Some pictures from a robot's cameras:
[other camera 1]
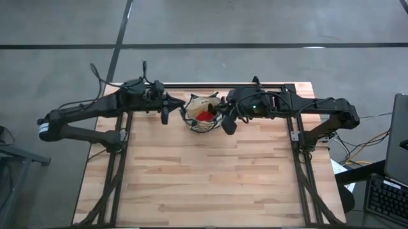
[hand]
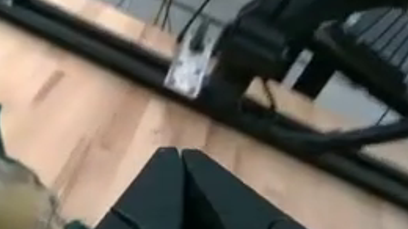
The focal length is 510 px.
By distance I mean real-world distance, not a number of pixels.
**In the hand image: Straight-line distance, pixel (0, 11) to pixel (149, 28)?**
Estimated: 24.4cm.

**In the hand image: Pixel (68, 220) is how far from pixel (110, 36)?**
Roughly 32.7cm in a straight line.

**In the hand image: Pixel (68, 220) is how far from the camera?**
About 50.9cm from the camera.

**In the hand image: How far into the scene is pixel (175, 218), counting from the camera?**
7.4cm from the camera.

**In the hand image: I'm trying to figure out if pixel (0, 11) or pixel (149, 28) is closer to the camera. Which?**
The closer one is pixel (0, 11).

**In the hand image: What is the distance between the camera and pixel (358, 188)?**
76.9cm.

